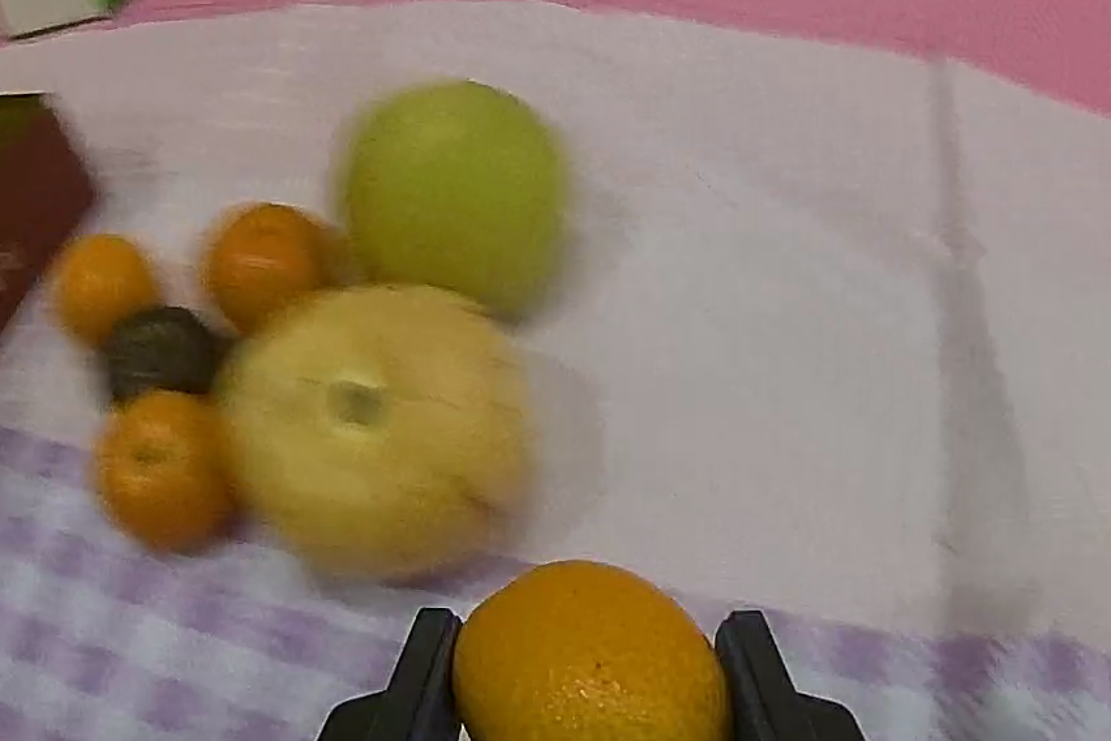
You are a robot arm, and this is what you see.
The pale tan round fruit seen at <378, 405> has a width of 6.2 centimeters.
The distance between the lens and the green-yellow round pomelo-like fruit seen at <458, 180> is 18.3 centimeters.
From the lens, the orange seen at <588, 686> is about 9.4 centimeters away.
